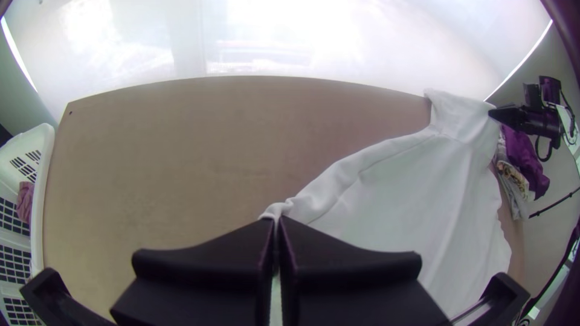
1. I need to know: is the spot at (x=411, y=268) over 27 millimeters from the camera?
yes
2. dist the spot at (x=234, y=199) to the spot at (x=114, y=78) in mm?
518 millimeters
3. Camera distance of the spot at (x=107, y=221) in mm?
164 millimeters
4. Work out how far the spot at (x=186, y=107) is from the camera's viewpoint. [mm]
232 millimeters
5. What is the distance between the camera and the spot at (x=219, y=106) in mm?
240 millimeters
